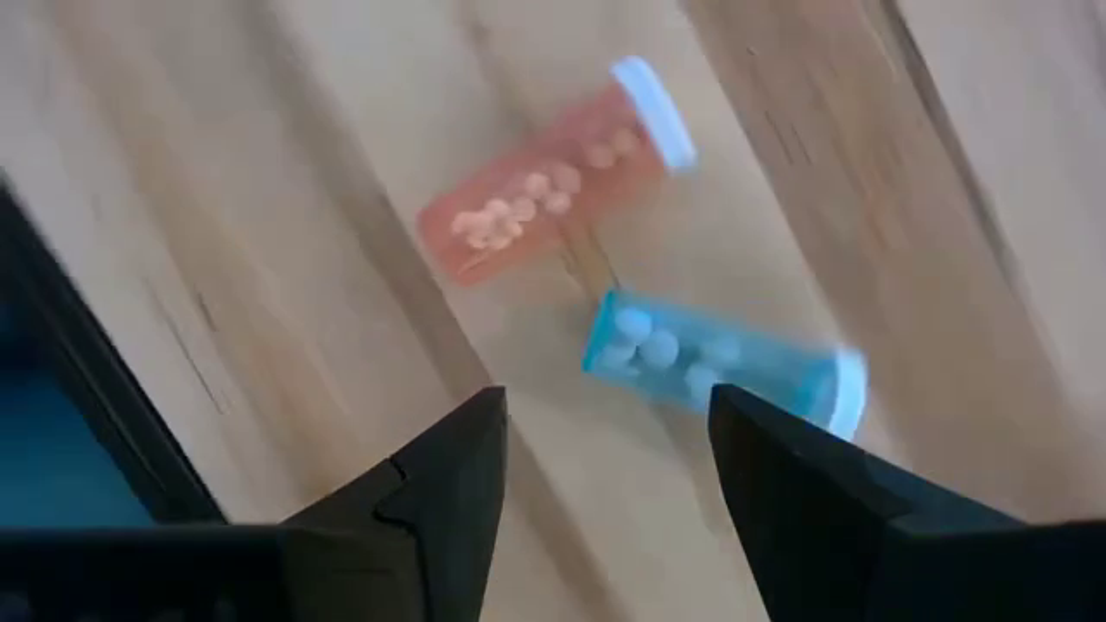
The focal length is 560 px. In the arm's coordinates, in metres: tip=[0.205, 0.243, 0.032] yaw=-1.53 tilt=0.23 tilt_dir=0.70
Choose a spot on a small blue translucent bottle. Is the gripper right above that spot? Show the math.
Small blue translucent bottle: at (666, 351)
Where the gripper would land: (624, 357)
Offset right in the image ≈ 0.010 m
Offset up in the image ≈ 0.002 m
Image right, in the arm's axes = (cos(yaw), sin(yaw)) = (cos(-1.53), sin(-1.53)) = (0.041, -0.999)
Image up, in the arm's axes = (-sin(yaw), cos(yaw)) = (0.999, 0.041)
Move = offset right × image right + offset up × image up = 0.010 × (0.041, -0.999) + 0.002 × (0.999, 0.041) = (0.002, -0.010) m
New position = tip + move = (0.205, 0.243) + (0.002, -0.010) = (0.207, 0.233) m
Length of the move = √(0.002² + (-0.010)²) = 0.010 m
Lined up (within 0.02 m)? 0.010 < 0.02, so yes
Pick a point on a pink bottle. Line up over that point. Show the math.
Pink bottle: at (612, 147)
Where the gripper would land: (624, 357)
Offset right in the image ≈ -0.004 m
Offset up in the image ≈ 0.053 m
Image right, in the arm's axes = (cos(yaw), sin(yaw)) = (cos(-1.53), sin(-1.53)) = (0.041, -0.999)
Image up, in the arm's axes = (-sin(yaw), cos(yaw)) = (0.999, 0.041)
Move = offset right × image right + offset up × image up = -0.004 × (0.041, -0.999) + 0.053 × (0.999, 0.041) = (0.053, 0.006) m
New position = tip + move = (0.205, 0.243) + (0.053, 0.006) = (0.258, 0.249) m
Length of the move = √(0.053² + 0.006²) = 0.053 m
Lined up before moving (within 0.02 m)? 0.053 ≥ 0.02, so no
